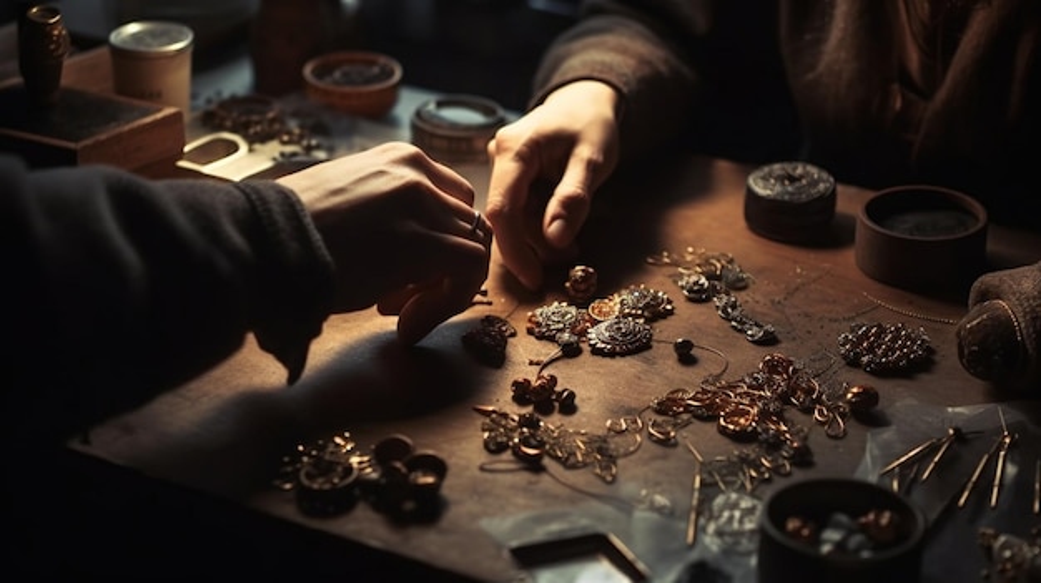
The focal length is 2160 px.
1. What depth does the camera see the silver tin lid at (152,39) at in m?
about 1.73 m
2. What depth does the camera see the spot at pixel (345,190) at in m?
about 1.37 m
3. What depth does the camera see the metal charm at (557,321) at in m?
about 1.46 m
4. What depth does the camera see the ceramic bowl at (922,238) at in m?
about 1.50 m
5. What depth does the camera see the jar lid at (456,127) at in m?
about 1.73 m
6. What depth does the camera see the small jar at (153,62) at in m?
about 1.70 m
7. I need the actual distance from the ceramic bowl at (922,238) to the silver tin lid at (152,39), not the on-screen one. (Unit: m)
about 0.64 m
